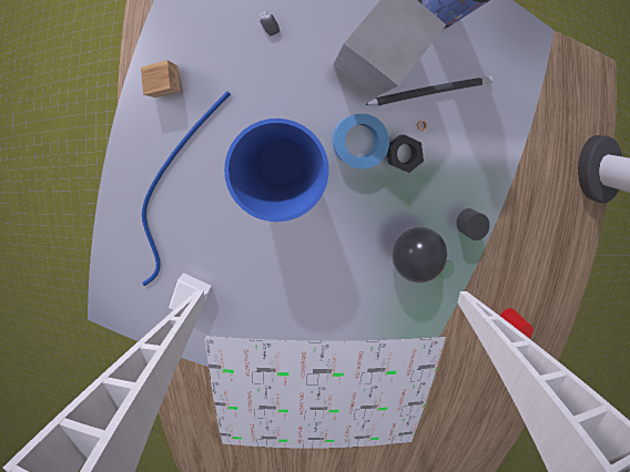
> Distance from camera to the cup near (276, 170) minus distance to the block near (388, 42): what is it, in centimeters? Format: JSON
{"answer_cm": 9.6}
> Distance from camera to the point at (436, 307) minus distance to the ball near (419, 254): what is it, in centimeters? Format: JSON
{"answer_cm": 7.9}
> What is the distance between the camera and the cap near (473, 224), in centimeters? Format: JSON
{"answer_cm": 31.9}
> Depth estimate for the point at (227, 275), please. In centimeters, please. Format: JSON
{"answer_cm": 34.8}
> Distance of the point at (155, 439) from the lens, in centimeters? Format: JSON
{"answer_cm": 144.2}
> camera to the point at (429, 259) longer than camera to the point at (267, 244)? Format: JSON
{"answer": false}
